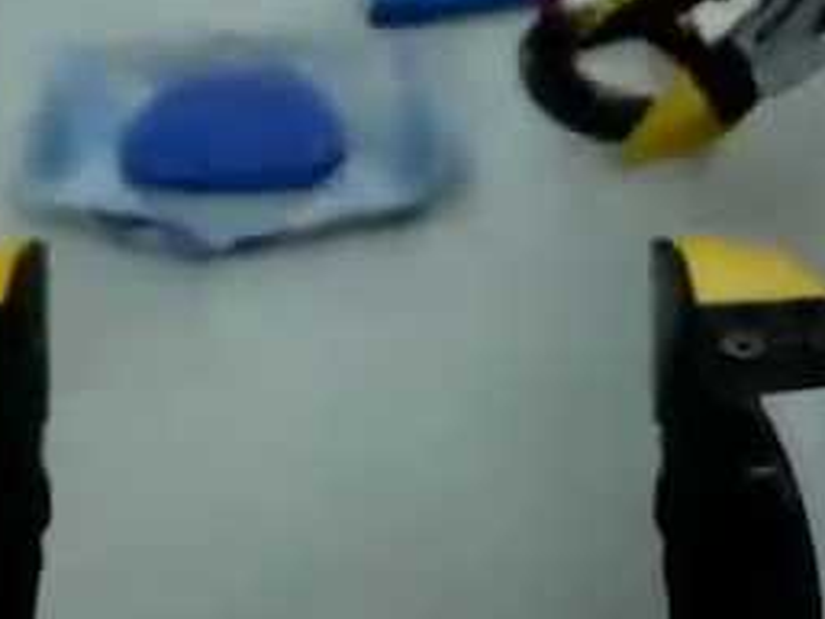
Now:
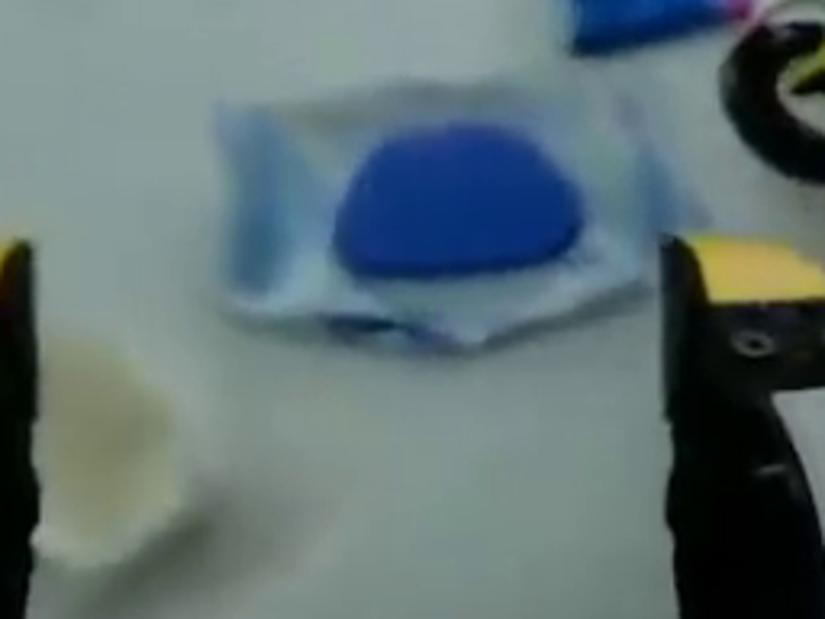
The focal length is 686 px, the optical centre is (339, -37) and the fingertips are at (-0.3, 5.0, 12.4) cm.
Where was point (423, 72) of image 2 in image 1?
[232, 34]
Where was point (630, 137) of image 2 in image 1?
[404, 84]
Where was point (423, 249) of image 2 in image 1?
[194, 166]
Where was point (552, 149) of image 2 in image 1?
[325, 91]
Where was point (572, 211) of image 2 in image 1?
[335, 143]
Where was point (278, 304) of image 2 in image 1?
[58, 199]
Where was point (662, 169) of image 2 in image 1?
[431, 113]
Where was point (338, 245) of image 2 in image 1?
[120, 157]
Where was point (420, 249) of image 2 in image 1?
[191, 165]
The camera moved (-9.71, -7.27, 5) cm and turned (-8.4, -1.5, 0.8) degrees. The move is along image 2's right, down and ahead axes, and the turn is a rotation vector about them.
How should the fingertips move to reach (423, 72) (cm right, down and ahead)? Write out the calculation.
In image 1: (232, 34)
Lens distortion: small
Corrected for the turn = (232, 34) rotated by (8.4, 1.5, -0.8) degrees = (251, -66)
Disparity in x = 251 − 423 = -172 px
Pixels from centre = 251 − 339 = -88 px
Depth = (focal length × move right − pixels from centre × move ahead) / disparity = (686 × (-9.71) − (-88) × 5) / (-172) = (-6661.06 − (-440)) / (-172) = -6221.06 / (-172) = 36.2 cm
Right of the camera = (x − centre x) × depth / focal length = (423 − 339) × 36.2 / 686 = 4.4 cm
Down from the camera = (y − centre y) × depth / focal length = (72 − (-37)) × 36.2 / 686 = 5.8 cm
Offset = (right, down, depth) − fingertips = (4.4, 5.8, 36.2) − (-0.3, 5.0, 12.4) = (4.7, 0.8, 23.8) cm
If I closed now, would that point be between the fingertips? no
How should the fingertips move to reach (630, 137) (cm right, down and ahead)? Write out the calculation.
In image 1: (404, 84)
Lens distortion: too large to triangulate
Depth by eye ≈ 29.4 cm
Right of the camera ≈ 13.6 cm
Down from the camera ≈ 8.1 cm
Offset = (right, down, depth) − fingertips = (13.6, 8.1, 29.4) − (-0.3, 5.0, 12.4) = (13.9, 3.1, 17.0) cm
If I closed now, would that point be between the fingertips? no
